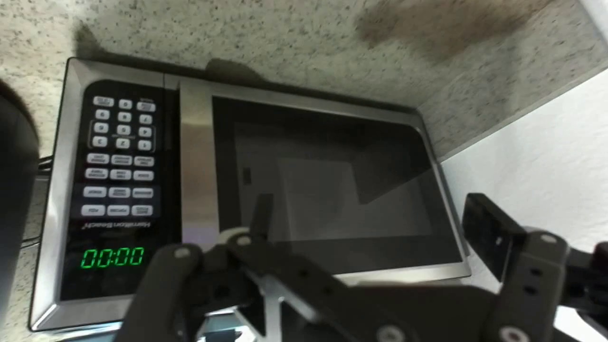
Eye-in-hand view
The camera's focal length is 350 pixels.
Q: Calculate the distance from the point at [371, 56] to the microwave door near [327, 190]. Report lengths in cm. Round it. Don't use digits. Write "absent" for anything that's not in the picture.
A: eighteen centimetres
Q: how far the point at [378, 254] from the point at [144, 310]
Report lengths in cm. Round it. Don't use digits.
A: thirty-six centimetres
Q: Guess how far the point at [183, 308] is from the lens. Report lengths in cm. Round it. Don't use digits.
A: nine centimetres
